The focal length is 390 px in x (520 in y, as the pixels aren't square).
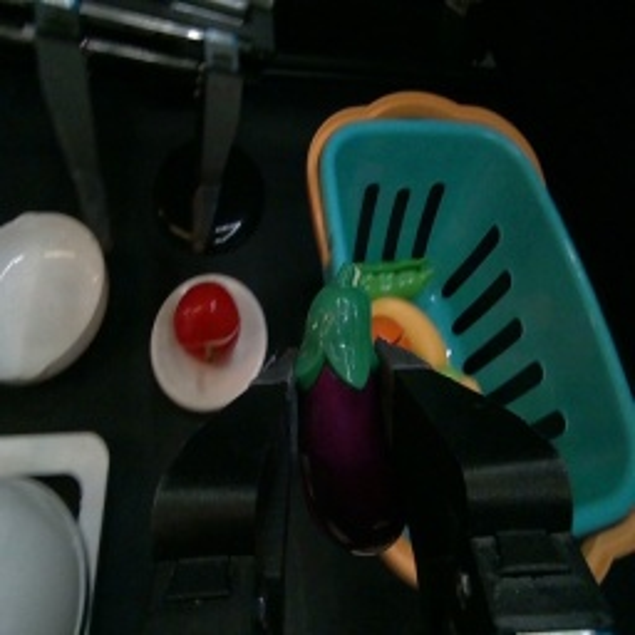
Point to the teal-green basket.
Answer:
(487, 249)

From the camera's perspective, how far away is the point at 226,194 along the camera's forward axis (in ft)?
1.350

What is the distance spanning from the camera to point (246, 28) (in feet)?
0.779

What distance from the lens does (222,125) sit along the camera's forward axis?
229 millimetres

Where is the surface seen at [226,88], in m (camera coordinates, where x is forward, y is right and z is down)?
(0.226, -0.054, -0.099)

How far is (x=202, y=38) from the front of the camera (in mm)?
223

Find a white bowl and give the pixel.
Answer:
(45,286)

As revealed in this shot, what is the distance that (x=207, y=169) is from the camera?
0.758 feet

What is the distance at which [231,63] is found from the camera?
0.229 m

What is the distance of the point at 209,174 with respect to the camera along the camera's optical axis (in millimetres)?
233

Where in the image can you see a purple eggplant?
[348, 435]

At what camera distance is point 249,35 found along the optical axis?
0.237 metres
